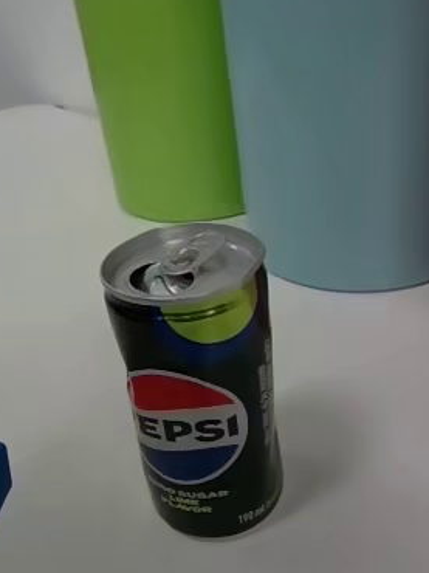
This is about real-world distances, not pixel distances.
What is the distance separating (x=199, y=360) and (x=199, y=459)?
40 mm

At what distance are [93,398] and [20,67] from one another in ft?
2.52

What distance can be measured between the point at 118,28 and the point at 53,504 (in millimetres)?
308

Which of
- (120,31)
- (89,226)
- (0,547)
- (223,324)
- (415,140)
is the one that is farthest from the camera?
(89,226)

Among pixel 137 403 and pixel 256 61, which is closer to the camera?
pixel 137 403

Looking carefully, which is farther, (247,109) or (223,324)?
(247,109)

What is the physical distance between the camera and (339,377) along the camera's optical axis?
0.29 meters

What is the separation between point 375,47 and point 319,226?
100mm

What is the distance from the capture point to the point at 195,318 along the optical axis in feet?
0.57

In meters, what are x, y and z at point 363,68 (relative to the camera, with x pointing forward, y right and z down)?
(0.290, 0.072, -0.105)

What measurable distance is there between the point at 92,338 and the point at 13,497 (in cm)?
11.3

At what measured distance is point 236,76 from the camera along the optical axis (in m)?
0.34

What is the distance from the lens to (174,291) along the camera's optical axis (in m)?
0.17

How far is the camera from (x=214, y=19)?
39.6 cm

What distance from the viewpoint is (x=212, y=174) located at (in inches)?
17.78

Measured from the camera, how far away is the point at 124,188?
0.49 m

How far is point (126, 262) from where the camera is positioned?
19.7 centimetres

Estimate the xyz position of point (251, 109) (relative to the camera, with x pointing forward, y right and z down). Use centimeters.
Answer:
(34.0, 2.1, -9.9)

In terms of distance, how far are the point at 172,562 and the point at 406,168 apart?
0.725 feet

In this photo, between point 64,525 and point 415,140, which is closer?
point 64,525

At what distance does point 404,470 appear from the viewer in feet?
0.78

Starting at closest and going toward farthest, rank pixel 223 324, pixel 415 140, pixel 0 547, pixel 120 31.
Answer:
pixel 223 324 → pixel 0 547 → pixel 415 140 → pixel 120 31

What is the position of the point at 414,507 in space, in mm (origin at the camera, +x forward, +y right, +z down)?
(223, 74, 82)
